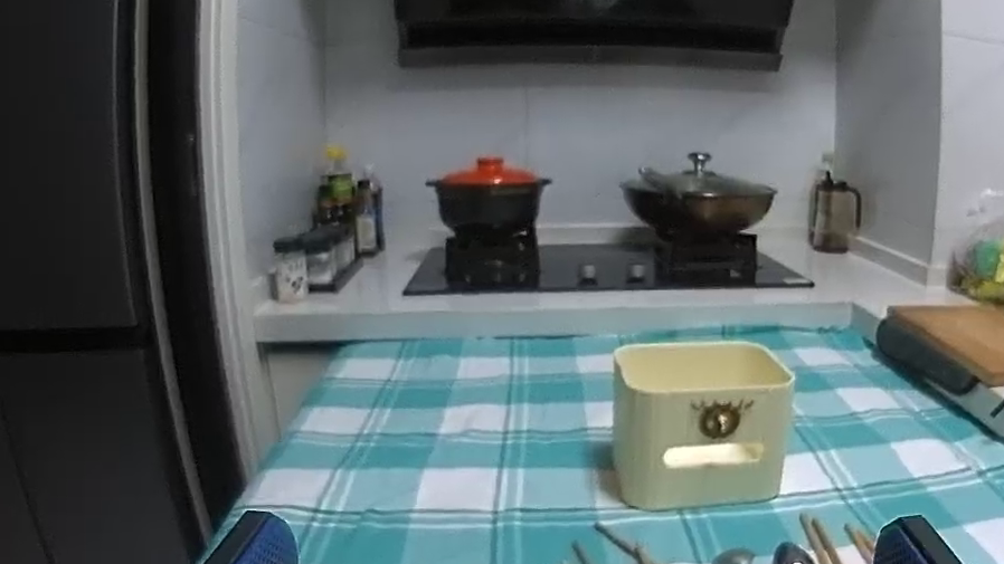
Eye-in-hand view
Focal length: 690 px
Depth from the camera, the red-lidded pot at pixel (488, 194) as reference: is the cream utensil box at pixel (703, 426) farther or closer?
Closer

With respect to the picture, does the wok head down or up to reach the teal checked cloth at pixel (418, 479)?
Down

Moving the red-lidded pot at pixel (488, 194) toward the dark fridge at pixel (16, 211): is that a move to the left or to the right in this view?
Left

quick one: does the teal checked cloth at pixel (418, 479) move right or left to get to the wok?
Right

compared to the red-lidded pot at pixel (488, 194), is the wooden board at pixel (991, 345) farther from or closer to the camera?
Closer

